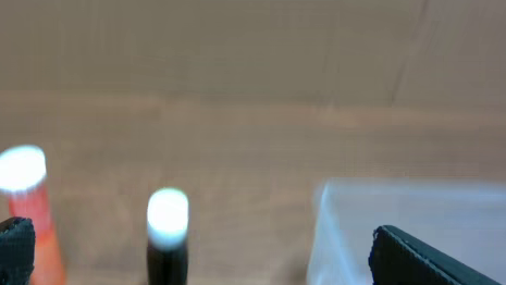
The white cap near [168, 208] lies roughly 0.165 m from the fingertips.
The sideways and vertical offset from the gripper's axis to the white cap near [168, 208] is 0.024 m to the left and 0.102 m down.
